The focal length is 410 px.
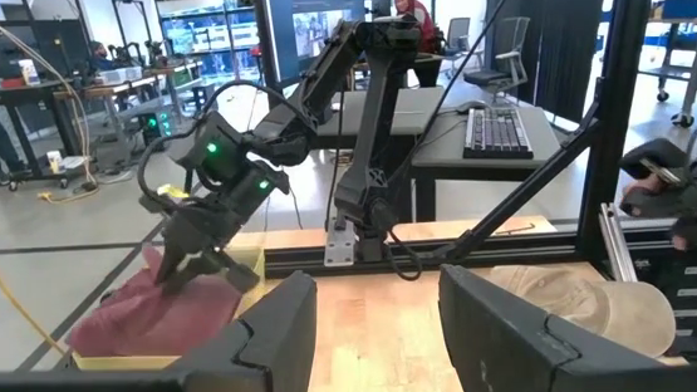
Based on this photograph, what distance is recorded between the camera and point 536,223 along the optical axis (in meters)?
0.813

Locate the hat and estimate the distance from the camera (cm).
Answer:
[158,314], 49.7 cm

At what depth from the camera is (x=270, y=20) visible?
3.260 ft

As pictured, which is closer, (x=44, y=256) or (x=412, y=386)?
(x=412, y=386)

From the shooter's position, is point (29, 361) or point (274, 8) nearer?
point (274, 8)

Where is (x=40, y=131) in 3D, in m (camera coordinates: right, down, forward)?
(-3.135, -0.659, 4.021)

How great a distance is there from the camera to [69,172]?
3.923 meters

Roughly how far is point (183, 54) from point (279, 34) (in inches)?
180.66

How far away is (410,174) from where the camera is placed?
3.451ft

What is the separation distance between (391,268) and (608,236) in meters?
0.339

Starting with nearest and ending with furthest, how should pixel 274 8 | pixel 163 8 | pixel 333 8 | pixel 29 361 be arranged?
pixel 274 8, pixel 333 8, pixel 29 361, pixel 163 8

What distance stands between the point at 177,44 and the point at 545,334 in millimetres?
5689

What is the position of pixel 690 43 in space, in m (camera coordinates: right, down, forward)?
(3.316, -1.481, 4.059)

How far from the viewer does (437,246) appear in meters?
0.728

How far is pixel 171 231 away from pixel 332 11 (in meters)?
1.047

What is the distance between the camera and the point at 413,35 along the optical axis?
1.965 feet

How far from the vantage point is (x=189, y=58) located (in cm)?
500.9

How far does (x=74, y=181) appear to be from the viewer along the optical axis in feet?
13.109
